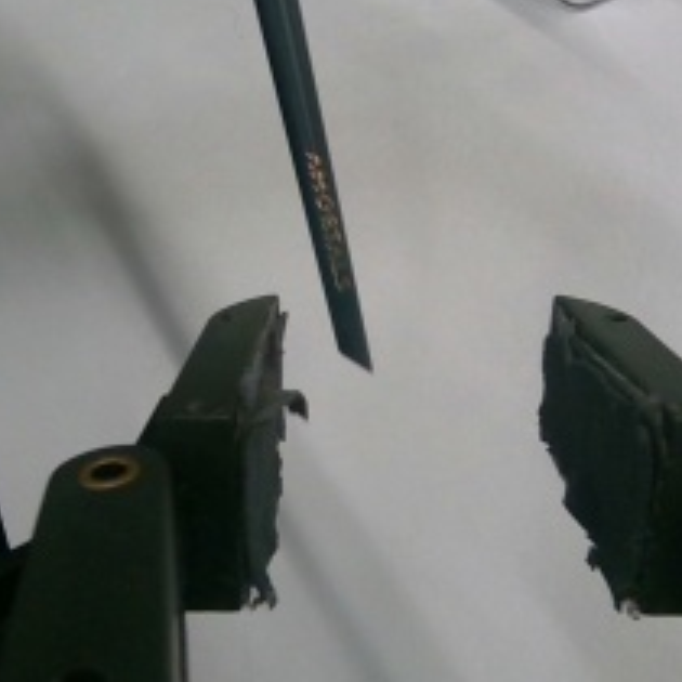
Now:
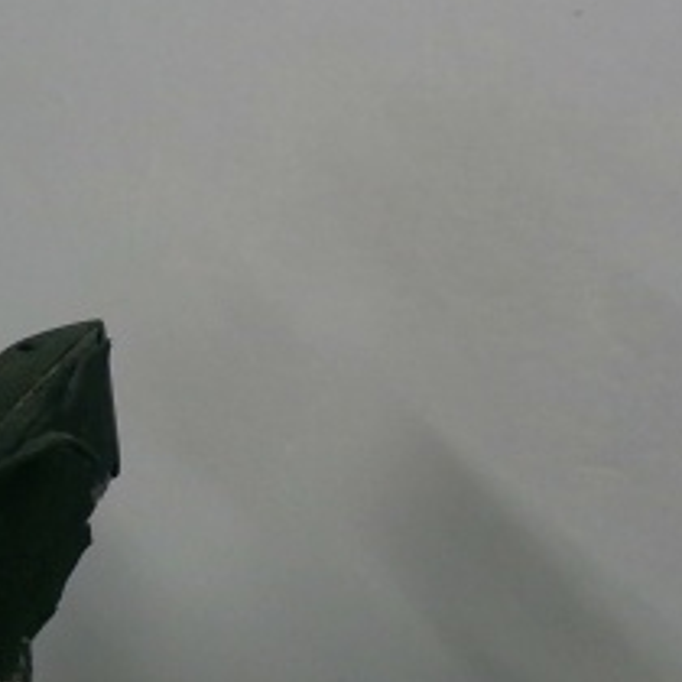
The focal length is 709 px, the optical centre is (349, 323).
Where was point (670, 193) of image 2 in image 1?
out of view
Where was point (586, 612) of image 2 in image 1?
out of view
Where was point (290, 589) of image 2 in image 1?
out of view
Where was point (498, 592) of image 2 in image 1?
out of view
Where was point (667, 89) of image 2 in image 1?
out of view
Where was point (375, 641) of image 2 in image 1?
out of view
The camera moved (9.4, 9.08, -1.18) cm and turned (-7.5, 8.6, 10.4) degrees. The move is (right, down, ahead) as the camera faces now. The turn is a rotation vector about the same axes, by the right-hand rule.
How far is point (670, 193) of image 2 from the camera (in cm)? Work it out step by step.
In image 1: out of view, so can't triangulate
Depth ≈ 17.9 cm
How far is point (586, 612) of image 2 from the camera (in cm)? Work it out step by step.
In image 1: out of view, so can't triangulate
Depth ≈ 13.8 cm
